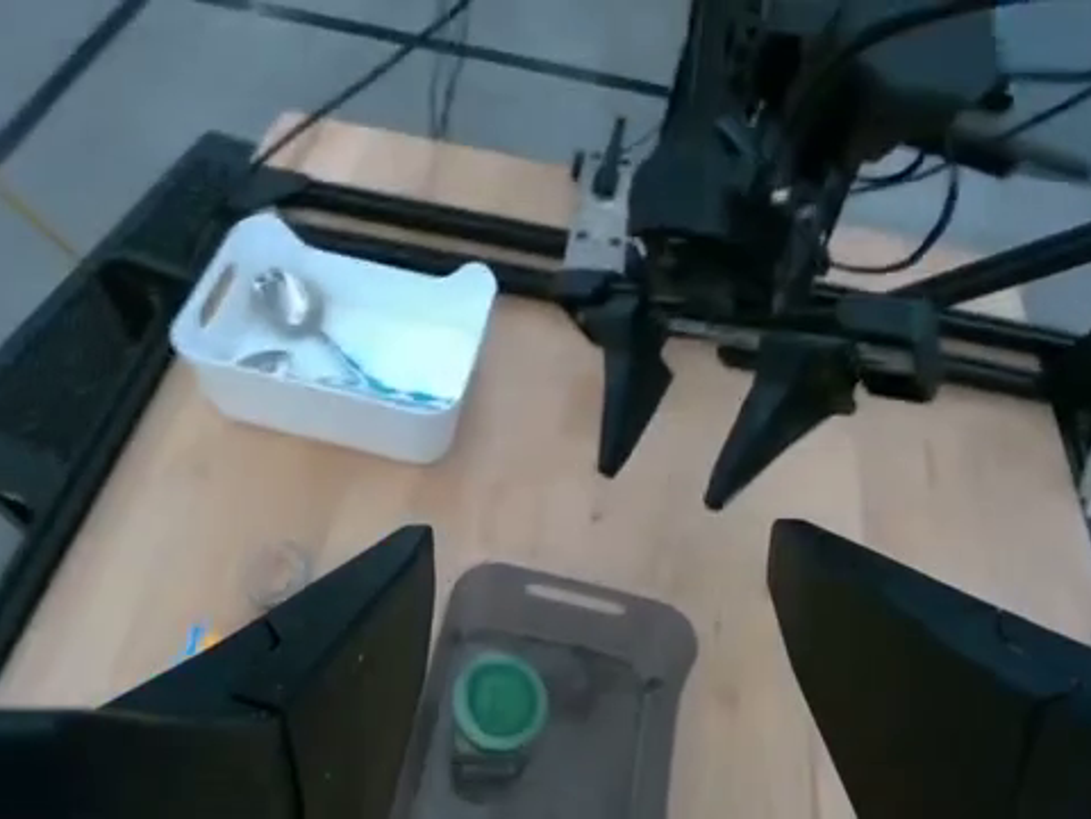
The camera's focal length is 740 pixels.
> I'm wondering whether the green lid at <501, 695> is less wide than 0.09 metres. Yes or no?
Yes.
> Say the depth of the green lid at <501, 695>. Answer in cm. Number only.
35
